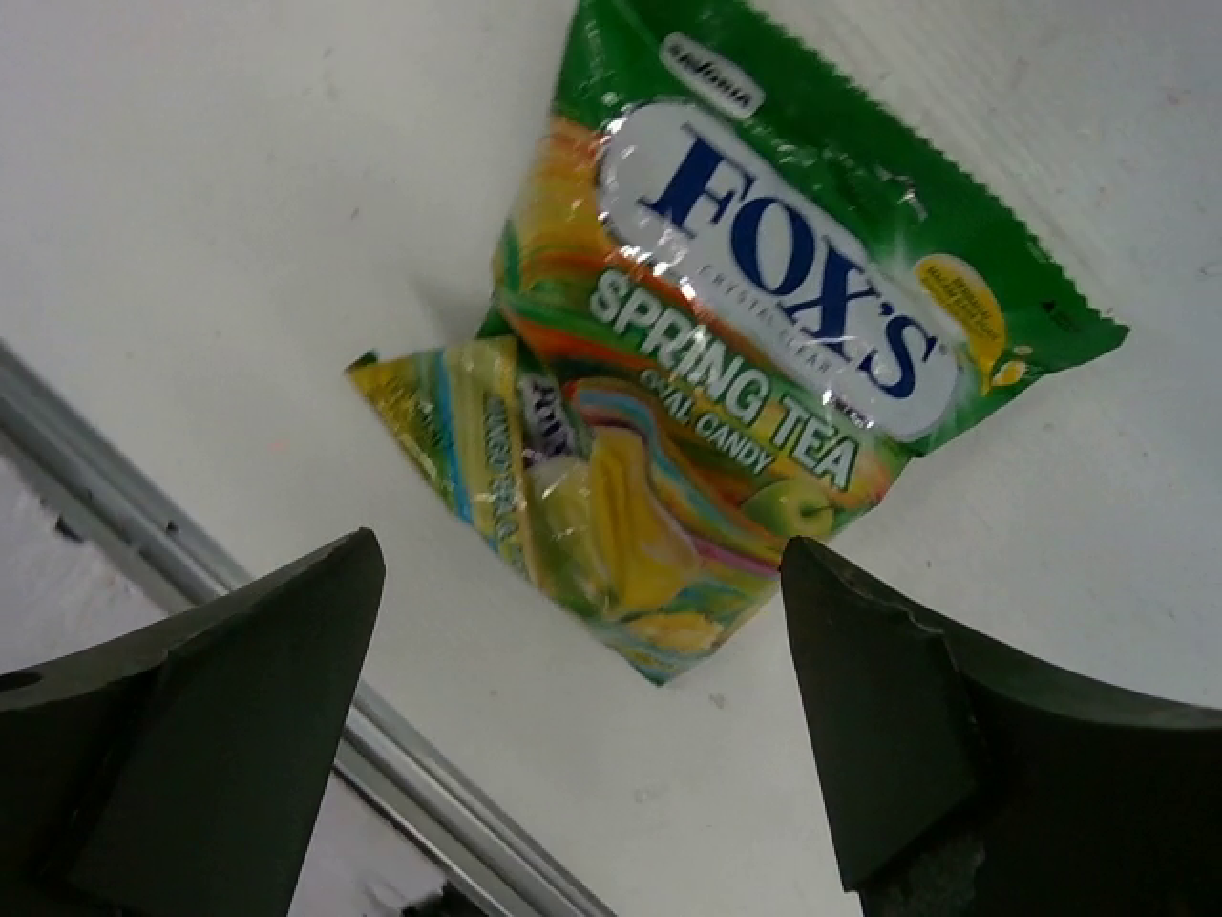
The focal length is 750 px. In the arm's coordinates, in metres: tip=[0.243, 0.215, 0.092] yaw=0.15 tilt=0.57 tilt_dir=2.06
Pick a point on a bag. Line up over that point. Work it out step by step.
Bag: at (760, 300)
Going straight down, the gripper lands at: (611, 499)
Gap right in the image ≈ 0.031 m
Gap up in the image ≈ 0.047 m
Image right, in the arm's axes = (cos(yaw), sin(yaw)) = (cos(0.15), sin(0.15)) = (0.989, 0.149)
Image up, in the arm's axes = (-sin(yaw), cos(yaw)) = (-0.149, 0.989)
Move = gap right × image right + gap up × image up = 0.031 × (0.989, 0.149) + 0.047 × (-0.149, 0.989) = (0.024, 0.051) m
New position = tip + move = (0.243, 0.215) + (0.024, 0.051) = (0.267, 0.266) m
Distance to move = √(0.024² + 0.051²) = 0.056 m
Lined up before moving (within 0.02 m)? 0.056 ≥ 0.02, so no
